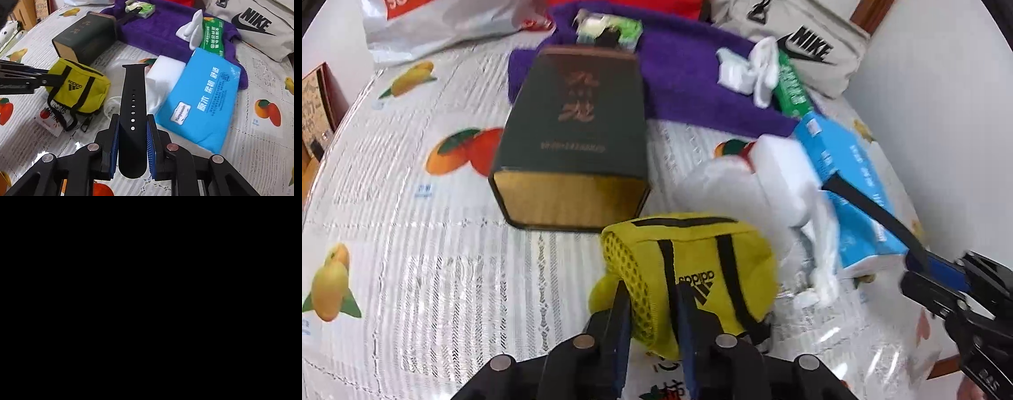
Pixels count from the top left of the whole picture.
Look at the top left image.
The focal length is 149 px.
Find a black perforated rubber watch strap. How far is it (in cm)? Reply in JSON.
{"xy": [133, 100], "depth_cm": 12.5}
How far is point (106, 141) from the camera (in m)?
0.086
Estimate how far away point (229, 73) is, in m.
0.186
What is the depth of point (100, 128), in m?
0.206
